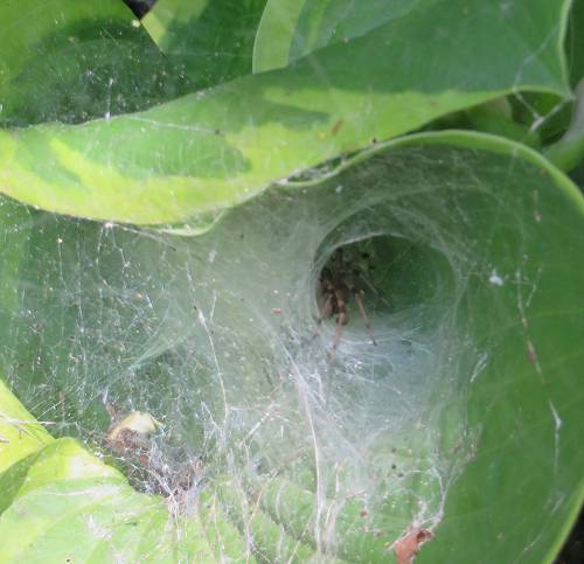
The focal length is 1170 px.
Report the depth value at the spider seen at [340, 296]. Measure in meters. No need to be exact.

0.29 meters

